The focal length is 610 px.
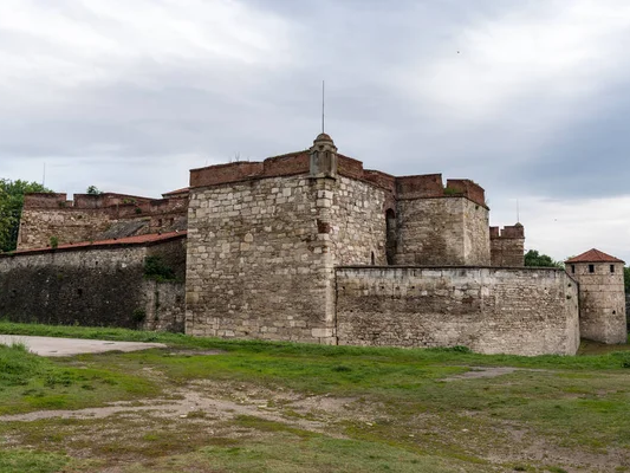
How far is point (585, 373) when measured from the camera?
48.6ft

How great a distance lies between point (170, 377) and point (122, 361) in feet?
8.42

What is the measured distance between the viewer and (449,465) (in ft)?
23.6

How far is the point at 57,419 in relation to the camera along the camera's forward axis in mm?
8823

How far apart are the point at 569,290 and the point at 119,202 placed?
2660cm

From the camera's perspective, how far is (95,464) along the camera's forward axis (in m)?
6.62

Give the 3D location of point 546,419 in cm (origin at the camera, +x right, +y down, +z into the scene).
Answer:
(368, 290, 974)

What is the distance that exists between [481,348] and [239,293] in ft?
29.3

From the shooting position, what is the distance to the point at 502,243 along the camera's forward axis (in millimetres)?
31657

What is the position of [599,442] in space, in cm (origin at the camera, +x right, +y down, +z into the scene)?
(393, 284, 845)

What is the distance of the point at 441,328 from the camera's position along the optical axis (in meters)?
20.2

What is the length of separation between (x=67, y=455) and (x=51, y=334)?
17.2 meters

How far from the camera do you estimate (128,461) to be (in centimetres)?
678

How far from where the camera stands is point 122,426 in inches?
339

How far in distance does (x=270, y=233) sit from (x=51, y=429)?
14.7m

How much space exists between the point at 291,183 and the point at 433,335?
286 inches

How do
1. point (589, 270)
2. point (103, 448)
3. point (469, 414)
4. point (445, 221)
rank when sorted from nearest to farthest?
point (103, 448)
point (469, 414)
point (445, 221)
point (589, 270)

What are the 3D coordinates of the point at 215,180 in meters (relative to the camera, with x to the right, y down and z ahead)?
(-3.95, -2.23, 24.44)

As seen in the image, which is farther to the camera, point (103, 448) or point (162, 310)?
point (162, 310)

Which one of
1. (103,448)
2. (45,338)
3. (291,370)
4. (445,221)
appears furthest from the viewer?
(445,221)

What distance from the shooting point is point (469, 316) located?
65.6 feet

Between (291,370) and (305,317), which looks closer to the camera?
(291,370)

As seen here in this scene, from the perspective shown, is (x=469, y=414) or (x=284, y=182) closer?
(x=469, y=414)
